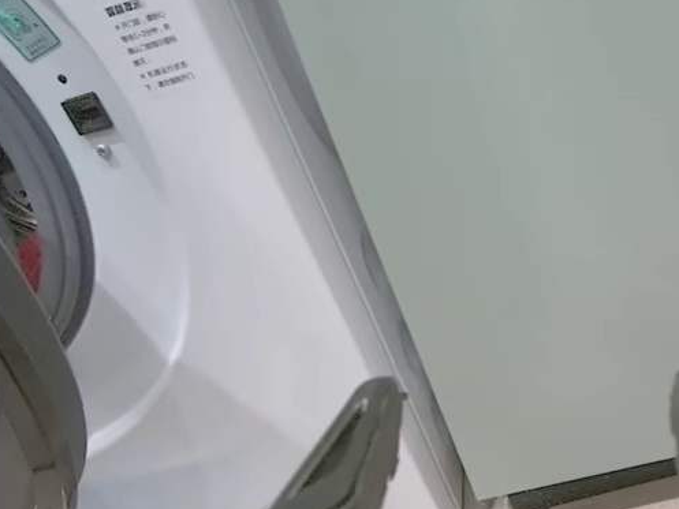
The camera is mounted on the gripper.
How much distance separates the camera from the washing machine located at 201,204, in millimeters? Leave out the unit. 448
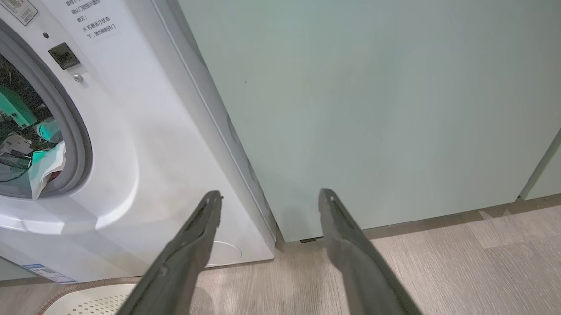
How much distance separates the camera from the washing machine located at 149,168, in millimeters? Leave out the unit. 301
